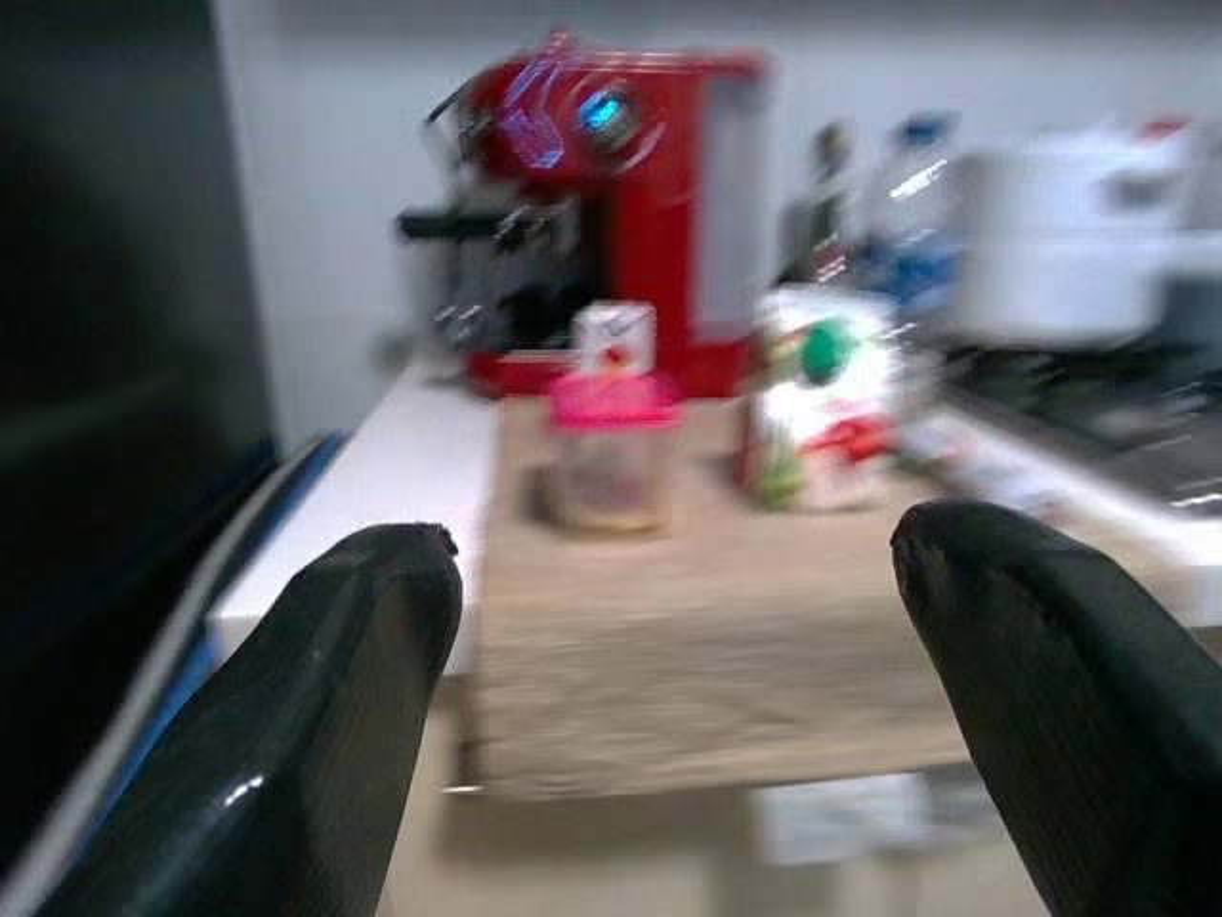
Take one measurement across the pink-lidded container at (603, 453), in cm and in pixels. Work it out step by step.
Actual size ≈ 5.4 cm
Edges: (560, 453), (673, 453)
Apparent size = 673 − 560 = 113 px
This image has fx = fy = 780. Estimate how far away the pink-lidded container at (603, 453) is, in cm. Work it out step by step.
Distance from the camera = focal length × actual size / apparent size = 780 × 5.4 / 113 = 37.3 cm
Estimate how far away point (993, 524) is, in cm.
8.4
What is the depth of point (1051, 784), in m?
0.070
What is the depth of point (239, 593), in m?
0.335
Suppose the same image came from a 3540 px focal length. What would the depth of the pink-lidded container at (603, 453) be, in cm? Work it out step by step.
Distance from the camera = focal length × actual size / apparent size = 3540 × 5.4 / 113 = 169.2 cm
